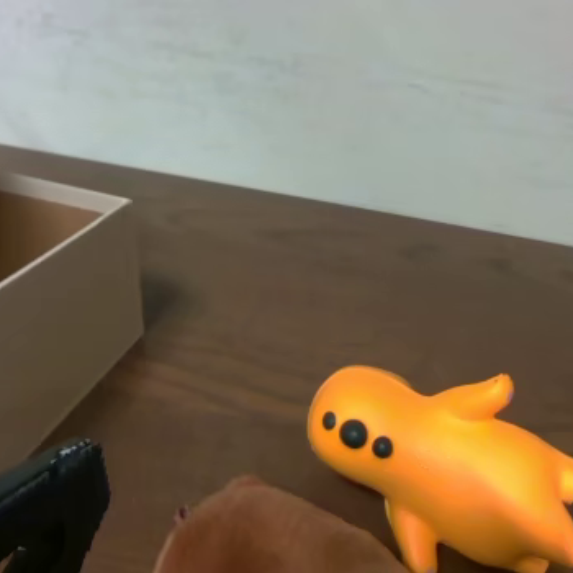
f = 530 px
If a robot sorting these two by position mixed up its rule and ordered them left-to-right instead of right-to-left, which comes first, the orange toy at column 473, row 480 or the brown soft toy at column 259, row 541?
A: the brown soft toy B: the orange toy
A: the brown soft toy
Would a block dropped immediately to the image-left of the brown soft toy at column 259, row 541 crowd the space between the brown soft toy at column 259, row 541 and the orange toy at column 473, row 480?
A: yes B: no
B: no
